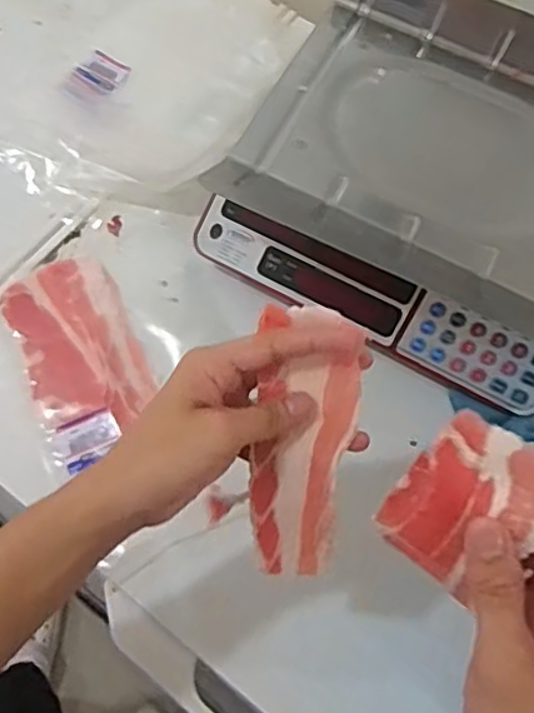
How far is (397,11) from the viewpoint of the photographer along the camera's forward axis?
2.359 feet

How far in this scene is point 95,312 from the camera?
665 mm

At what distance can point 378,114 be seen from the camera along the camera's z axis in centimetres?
68.5

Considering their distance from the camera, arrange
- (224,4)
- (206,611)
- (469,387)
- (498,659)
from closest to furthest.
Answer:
(498,659) < (206,611) < (469,387) < (224,4)

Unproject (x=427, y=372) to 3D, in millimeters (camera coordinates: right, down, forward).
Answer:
(143, 10, 671)

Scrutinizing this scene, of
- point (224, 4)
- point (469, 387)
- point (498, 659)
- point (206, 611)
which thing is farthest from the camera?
point (224, 4)

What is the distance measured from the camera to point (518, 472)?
357mm

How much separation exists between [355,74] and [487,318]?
272 millimetres

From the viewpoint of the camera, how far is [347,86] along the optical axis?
687 mm

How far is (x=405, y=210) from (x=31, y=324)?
36.2 centimetres

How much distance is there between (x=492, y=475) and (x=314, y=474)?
122 mm

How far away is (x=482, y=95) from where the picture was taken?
2.345 feet

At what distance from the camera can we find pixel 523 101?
2.355 ft

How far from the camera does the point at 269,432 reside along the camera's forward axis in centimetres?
42.0

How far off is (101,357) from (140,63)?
1.255 feet

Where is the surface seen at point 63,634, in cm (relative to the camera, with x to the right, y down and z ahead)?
(-41.6, 55.4, 146.5)

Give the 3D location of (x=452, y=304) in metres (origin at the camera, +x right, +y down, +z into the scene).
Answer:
(0.161, -0.049, 0.646)

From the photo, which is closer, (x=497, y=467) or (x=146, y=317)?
(x=497, y=467)

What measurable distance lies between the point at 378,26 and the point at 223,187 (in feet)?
0.917

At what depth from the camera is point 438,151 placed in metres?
0.681

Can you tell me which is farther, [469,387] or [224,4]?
[224,4]

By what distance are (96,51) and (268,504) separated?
23.55 inches

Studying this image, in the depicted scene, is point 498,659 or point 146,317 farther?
point 146,317
